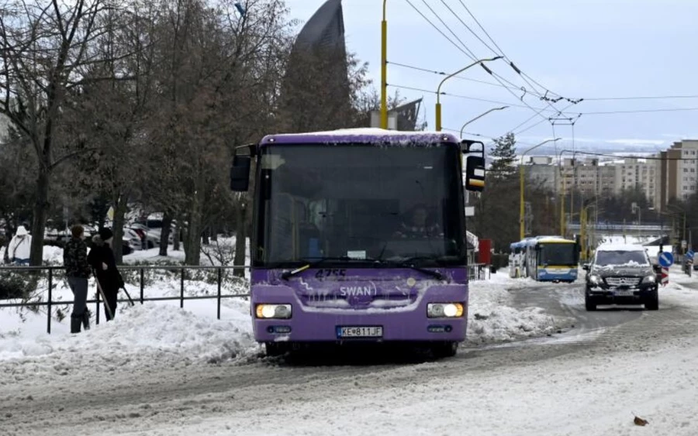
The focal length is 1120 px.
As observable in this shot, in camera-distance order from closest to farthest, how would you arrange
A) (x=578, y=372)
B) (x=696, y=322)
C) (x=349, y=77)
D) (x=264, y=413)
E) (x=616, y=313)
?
(x=264, y=413) → (x=578, y=372) → (x=696, y=322) → (x=616, y=313) → (x=349, y=77)

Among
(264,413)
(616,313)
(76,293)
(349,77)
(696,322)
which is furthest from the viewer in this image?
(349,77)

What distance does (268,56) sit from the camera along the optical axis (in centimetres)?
3956

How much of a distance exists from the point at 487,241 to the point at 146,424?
1591cm

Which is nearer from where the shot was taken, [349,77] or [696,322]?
[696,322]

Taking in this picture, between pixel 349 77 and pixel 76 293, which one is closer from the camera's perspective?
pixel 76 293

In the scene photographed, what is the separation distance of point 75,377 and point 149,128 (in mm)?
18439

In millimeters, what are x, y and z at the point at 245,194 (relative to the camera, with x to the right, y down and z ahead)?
(-3771, -847, 40781)

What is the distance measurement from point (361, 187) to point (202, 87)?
23.2m

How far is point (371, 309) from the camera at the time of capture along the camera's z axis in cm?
1360

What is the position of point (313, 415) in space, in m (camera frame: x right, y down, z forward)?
(-0.29, 1.62, 9.20)

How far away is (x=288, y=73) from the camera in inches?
1661

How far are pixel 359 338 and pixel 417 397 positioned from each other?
3.55 metres

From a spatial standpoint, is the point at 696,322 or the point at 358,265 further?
the point at 696,322

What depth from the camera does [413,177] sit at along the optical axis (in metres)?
14.0

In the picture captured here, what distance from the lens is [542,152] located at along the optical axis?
79625 mm

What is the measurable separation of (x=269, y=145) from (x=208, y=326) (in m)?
3.77

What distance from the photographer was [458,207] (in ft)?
45.4

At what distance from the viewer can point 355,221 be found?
45.1 ft

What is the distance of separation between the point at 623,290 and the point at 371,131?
16.8 meters

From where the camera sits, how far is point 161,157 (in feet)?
110

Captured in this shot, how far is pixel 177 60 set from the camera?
34.9 metres

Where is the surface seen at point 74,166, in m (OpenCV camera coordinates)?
(-8.44, -1.60, 34.47)
